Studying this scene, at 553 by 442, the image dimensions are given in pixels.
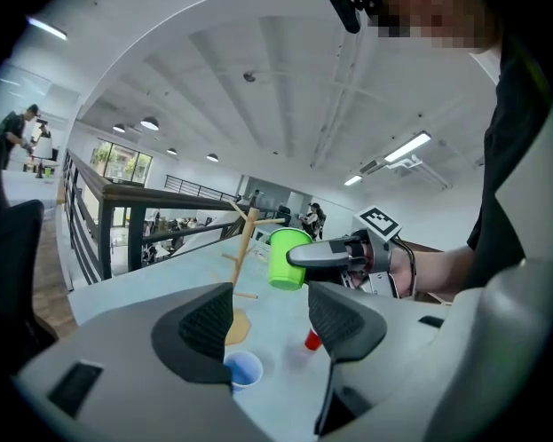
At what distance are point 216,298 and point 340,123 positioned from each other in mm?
3956

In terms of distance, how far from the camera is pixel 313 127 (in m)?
3.23

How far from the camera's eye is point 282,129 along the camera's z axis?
148.73 inches

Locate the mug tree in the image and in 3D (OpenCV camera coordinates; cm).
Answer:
(243,246), at (-7.5, 5.8, 30.0)

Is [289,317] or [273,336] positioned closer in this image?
[273,336]

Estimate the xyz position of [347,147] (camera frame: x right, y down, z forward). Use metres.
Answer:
(2.215, -2.260, 3.602)

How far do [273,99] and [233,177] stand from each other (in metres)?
3.80

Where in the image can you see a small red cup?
(314, 339)

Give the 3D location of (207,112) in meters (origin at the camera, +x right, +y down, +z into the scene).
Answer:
(-2.280, -3.598, 3.403)

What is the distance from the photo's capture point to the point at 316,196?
5.66 meters

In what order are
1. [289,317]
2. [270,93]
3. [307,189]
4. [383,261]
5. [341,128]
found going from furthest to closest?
[307,189], [341,128], [270,93], [289,317], [383,261]

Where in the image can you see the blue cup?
[243, 369]

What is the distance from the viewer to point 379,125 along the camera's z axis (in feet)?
7.28

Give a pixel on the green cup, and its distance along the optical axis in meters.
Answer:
(280, 260), 0.181 meters

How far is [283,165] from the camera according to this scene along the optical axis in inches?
224.68

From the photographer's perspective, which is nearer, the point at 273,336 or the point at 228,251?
the point at 273,336

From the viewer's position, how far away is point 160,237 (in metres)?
0.58

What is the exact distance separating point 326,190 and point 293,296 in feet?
18.74

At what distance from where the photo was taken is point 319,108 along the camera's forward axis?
2.48 metres

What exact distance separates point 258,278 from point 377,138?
405.8cm

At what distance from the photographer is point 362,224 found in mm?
186
